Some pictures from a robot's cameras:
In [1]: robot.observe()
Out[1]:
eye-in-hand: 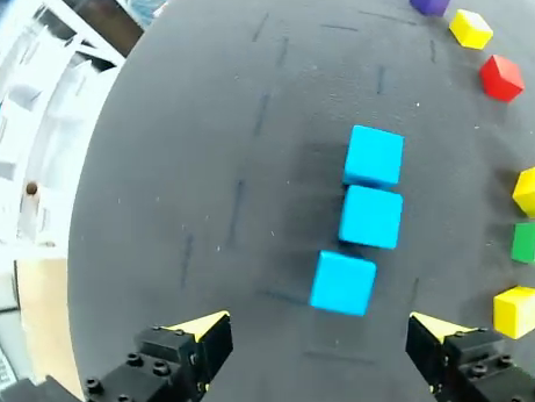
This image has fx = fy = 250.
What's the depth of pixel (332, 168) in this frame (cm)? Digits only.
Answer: 16
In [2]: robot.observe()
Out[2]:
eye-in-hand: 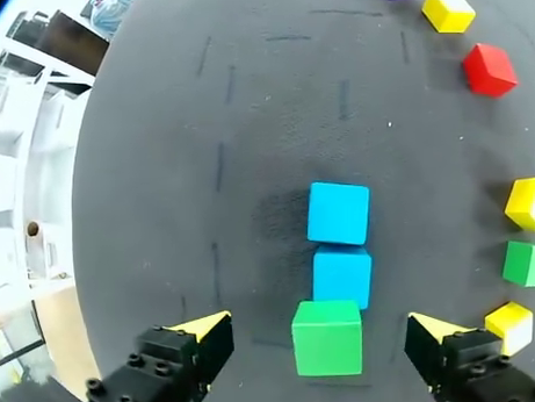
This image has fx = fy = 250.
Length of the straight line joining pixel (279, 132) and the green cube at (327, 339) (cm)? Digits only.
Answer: 13
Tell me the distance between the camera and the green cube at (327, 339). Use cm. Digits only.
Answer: 9
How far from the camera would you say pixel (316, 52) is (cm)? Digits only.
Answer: 16
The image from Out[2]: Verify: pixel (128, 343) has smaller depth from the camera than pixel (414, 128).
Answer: No
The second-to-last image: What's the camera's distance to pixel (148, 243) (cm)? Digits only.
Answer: 19
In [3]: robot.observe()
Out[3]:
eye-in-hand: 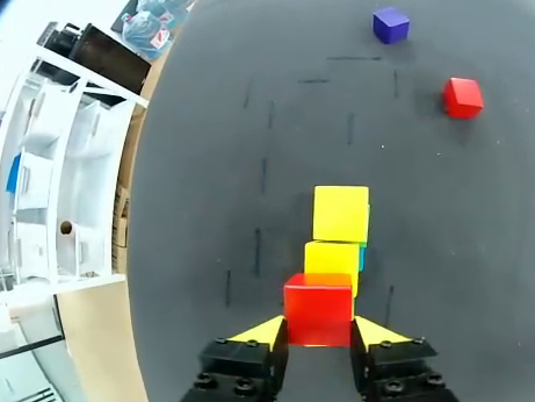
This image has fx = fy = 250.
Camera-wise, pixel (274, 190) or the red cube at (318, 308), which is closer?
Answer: red cube at (318, 308)
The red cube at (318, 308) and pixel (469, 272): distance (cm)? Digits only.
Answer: 17
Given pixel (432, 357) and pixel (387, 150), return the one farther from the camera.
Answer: pixel (387, 150)
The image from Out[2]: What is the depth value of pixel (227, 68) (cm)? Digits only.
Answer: 18
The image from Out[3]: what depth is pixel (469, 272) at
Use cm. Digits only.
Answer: 16
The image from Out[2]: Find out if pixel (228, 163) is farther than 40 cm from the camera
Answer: No
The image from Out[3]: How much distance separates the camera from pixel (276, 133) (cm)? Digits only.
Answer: 25
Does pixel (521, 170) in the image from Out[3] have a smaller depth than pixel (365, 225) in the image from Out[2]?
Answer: No
